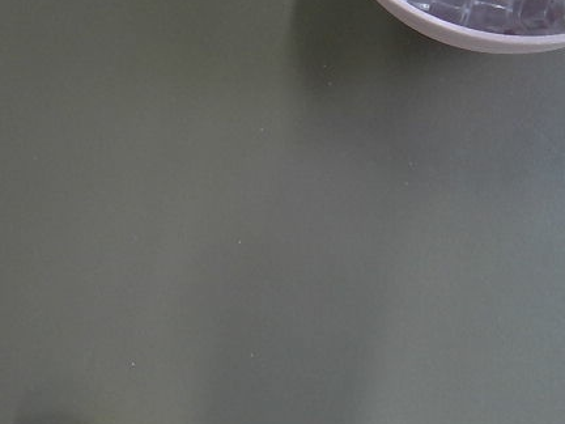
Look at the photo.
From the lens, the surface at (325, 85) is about 14 inches away.
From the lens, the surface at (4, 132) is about 15 inches away.
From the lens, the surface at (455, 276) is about 14 inches away.
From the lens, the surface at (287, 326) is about 14 inches away.
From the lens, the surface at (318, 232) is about 14 inches away.
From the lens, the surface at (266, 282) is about 14 inches away.
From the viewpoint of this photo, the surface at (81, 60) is 15 inches away.
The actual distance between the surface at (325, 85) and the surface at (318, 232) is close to 3 inches.
